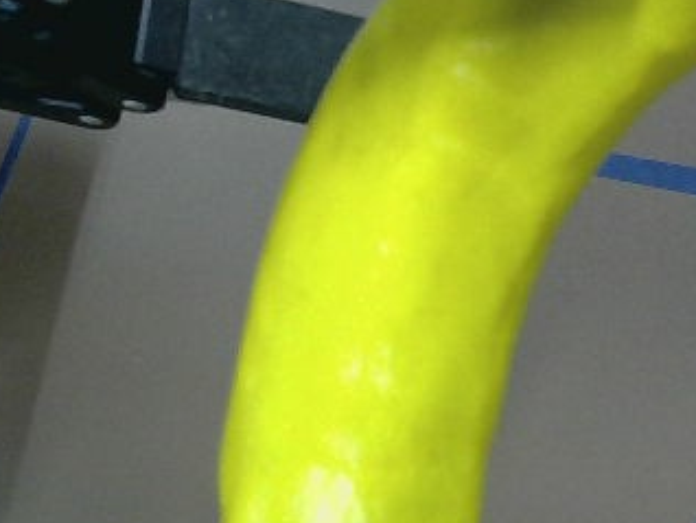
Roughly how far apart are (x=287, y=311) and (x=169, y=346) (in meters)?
0.36

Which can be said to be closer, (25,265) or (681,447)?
(681,447)

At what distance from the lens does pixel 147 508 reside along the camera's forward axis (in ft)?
1.48

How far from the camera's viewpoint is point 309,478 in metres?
0.12

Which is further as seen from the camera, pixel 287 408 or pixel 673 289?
pixel 673 289

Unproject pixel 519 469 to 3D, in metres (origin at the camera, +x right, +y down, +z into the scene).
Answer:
(0.063, 0.077, 0.379)

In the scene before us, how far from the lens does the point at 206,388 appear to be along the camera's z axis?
0.45 metres

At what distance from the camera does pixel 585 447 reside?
371 millimetres

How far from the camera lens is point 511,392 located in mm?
397

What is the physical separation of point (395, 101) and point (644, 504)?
0.27m

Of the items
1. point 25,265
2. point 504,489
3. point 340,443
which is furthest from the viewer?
point 25,265

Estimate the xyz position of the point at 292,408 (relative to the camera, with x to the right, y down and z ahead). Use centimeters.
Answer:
(-0.7, 1.8, 12.0)

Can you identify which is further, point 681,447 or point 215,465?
point 215,465

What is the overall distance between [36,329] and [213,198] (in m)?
0.12

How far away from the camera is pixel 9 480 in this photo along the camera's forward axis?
492mm

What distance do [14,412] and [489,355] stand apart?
0.43m

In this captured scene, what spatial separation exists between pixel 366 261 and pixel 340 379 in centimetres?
1.4

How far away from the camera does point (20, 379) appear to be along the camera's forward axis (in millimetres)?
507

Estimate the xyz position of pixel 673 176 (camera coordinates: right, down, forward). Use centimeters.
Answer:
(11.8, -3.1, 38.5)

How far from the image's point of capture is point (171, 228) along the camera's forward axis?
48.8 centimetres

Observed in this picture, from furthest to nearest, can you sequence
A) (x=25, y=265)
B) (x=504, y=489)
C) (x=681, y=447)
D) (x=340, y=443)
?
(x=25, y=265), (x=504, y=489), (x=681, y=447), (x=340, y=443)

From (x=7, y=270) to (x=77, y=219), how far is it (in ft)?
0.17

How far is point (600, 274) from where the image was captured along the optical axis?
1.268 ft
